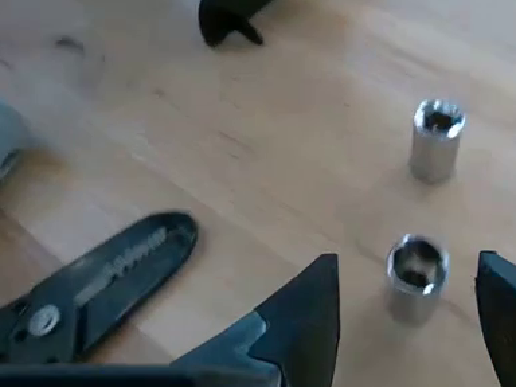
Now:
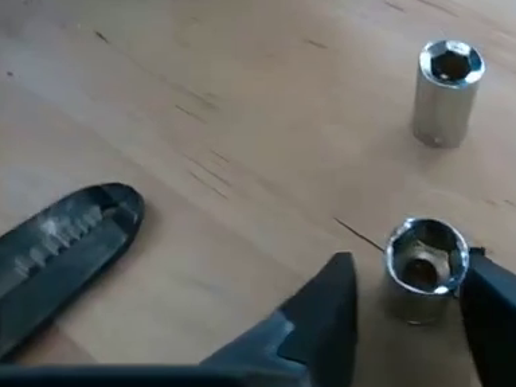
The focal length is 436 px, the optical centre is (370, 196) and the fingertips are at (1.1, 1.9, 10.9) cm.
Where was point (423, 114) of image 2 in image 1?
[419, 159]
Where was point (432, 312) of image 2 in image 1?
[423, 313]
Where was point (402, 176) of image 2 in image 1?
[403, 206]
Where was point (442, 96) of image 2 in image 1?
[433, 144]
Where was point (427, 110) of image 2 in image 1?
[422, 155]
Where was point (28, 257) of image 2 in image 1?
[111, 267]
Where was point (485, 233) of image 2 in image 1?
[470, 250]
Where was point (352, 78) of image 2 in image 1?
[363, 128]
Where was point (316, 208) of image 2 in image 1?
[334, 230]
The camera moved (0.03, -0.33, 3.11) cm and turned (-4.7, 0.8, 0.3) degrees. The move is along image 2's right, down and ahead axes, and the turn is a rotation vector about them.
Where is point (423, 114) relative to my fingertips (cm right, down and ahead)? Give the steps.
In image 1: (419, 159)
Lens distortion: small
Without the rotation = (419, 159) rotated by (4.7, -0.8, -0.3) degrees = (413, 122)
Shift in x = 413 - 423 = -10 px
Pixels from centre = 413 - 370 = 43 px
Depth = (focal length * move right - pixels from centre * move ahead) / shift = (436 * 0.03 - 43 * 3.11) / (-10) = (13.08 - 133.73) / (-10) = -120.65 / (-10) = 12.1 cm
Right of the camera = (x - centre x) * depth / focal length = (423 - 370) * 12.1 / 436 = 1.5 cm
Down from the camera = (y - centre y) * depth / focal length = (114 - 196) * 12.1 / 436 = -2.3 cm
Offset = (right, down, depth) - fingertips = (1.5, -2.3, 12.1) - (1.1, 1.9, 10.9) = (0.4, -4.2, 1.2) cm
Would the fingertips close on that exact spot? no
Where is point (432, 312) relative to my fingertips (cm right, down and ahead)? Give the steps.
In image 1: (423, 313)
Lens distortion: small
Without the rotation = (423, 313) rotated by (4.7, -0.8, -0.3) degrees = (416, 275)
Shift in y = 275 - 312 = -37 px
Pixels from centre = 275 - 196 = 79 px
Depth = (focal length * move down - pixels from centre * move ahead) / shift = (436 * (-0.33) - 79 * 3.11) / (-37) = (-143.88 - 245.69) / (-37) = -389.57 / (-37) = 10.5 cm
Right of the camera = (x - centre x) * depth / focal length = (432 - 370) * 10.5 / 436 = 1.5 cm
Down from the camera = (y - centre y) * depth / focal length = (312 - 196) * 10.5 / 436 = 2.8 cm
Offset = (right, down, depth) - fingertips = (1.5, 2.8, 10.5) - (1.1, 1.9, 10.9) = (0.4, 0.9, -0.4) cm
Would the fingertips close on that exact spot? yes
